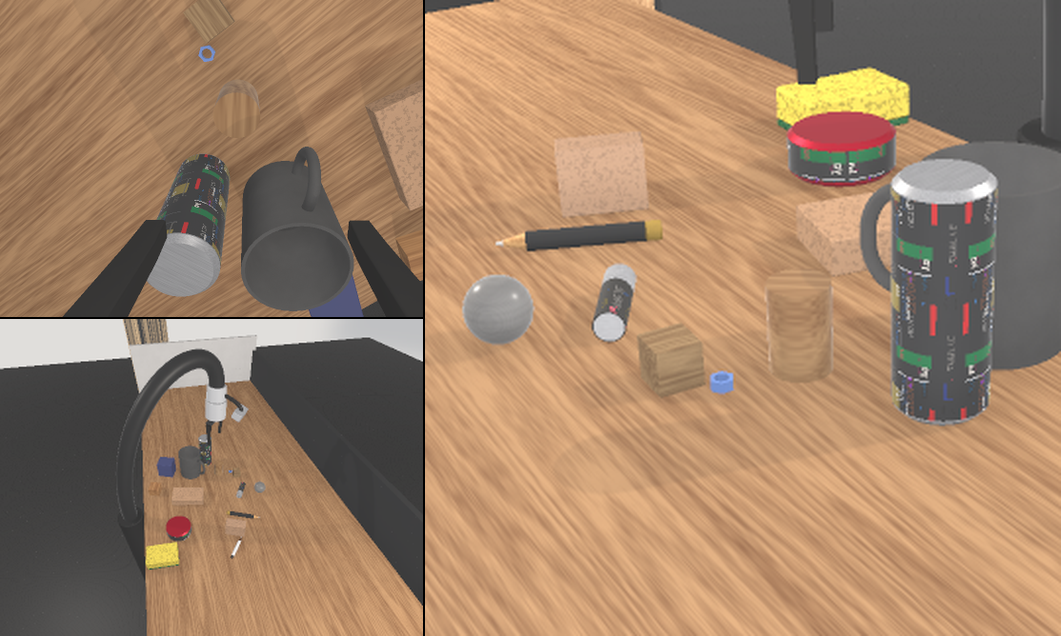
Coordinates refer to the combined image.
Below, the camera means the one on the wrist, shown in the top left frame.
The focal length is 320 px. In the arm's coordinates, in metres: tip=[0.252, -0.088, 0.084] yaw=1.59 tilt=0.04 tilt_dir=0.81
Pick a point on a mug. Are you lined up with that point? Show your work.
Mug: pixel (292, 252)
Spot straight below the gripper: (252, 130)
Error right in the image ≈ 0.041 m
Error up in the image ≈ -0.137 m
Image right, in the arm's axes = (cos(yaw), sin(yaw)) = (cos(1.59), sin(1.59)) = (-0.019, 1.000)
Image up, in the arm's axes = (-sin(yaw), cos(yaw)) = (-1.000, -0.019)
Move = error right × image right + error up × image up = 0.041 × (-0.019, 1.000) + (-0.137) × (-1.000, -0.019) = (0.136, 0.044) m
Target = tip + move = (0.252, -0.088) + (0.136, 0.044) = (0.388, -0.044) m
Length of the move = √(0.136² + 0.044²) = 0.143 m
Lined up (within 0.02 m)? 0.143 ≥ 0.02, so no
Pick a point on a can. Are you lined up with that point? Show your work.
Can: pixel (192, 228)
Spot straight below the gripper: (252, 130)
Error right in the image ≈ -0.040 m
Error up in the image ≈ -0.043 m
Image right, in the arm's axes = (cos(yaw), sin(yaw)) = (cos(1.59), sin(1.59)) = (-0.019, 1.000)
Image up, in the arm's axes = (-sin(yaw), cos(yaw)) = (-1.000, -0.019)
Move = error right × image right + error up × image up = -0.040 × (-0.019, 1.000) + (-0.043) × (-1.000, -0.019) = (0.044, -0.039) m
Target = tip + move = (0.252, -0.088) + (0.044, -0.039) = (0.296, -0.127) m
Length of the move = √(0.044² + (-0.039)²) = 0.059 m
Lined up (within 0.02 m)? 0.059 ≥ 0.02, so no
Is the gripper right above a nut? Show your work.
Nut: pixel (202, 56)
Spot straight below the gripper: (252, 130)
Error right in the image ≈ -0.043 m
Error up in the image ≈ 0.053 m
Image right, in the arm's axes = (cos(yaw), sin(yaw)) = (cos(1.59), sin(1.59)) = (-0.019, 1.000)
Image up, in the arm's axes = (-sin(yaw), cos(yaw)) = (-1.000, -0.019)
Move = error right × image right + error up × image up = -0.043 × (-0.019, 1.000) + 0.053 × (-1.000, -0.019) = (-0.052, -0.044) m
Target = tip + move = (0.252, -0.088) + (-0.052, -0.044) = (0.200, -0.132) m
Length of the move = √((-0.052)² + (-0.044)²) = 0.068 m
Lined up (within 0.02 m)? 0.068 ≥ 0.02, so no
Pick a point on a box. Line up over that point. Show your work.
Box: pixel (422, 141)
Spot straight below the gripper: (252, 130)
Error right in the image ≈ 0.160 m
Error up in the image ≈ -0.021 m
Image right, in the arm's axes = (cos(yaw), sin(yaw)) = (cos(1.59), sin(1.59)) = (-0.019, 1.000)
Image up, in the arm's axes = (-sin(yaw), cos(yaw)) = (-1.000, -0.019)
Move = error right × image right + error up × image up = 0.160 × (-0.019, 1.000) + (-0.021) × (-1.000, -0.019) = (0.018, 0.160) m
Target = tip + move = (0.252, -0.088) + (0.018, 0.160) = (0.270, 0.072) m
Length of the move = √(0.018² + 0.160²) = 0.161 m
Lined up before moving (within 0.02 m)? 0.161 ≥ 0.02, so no
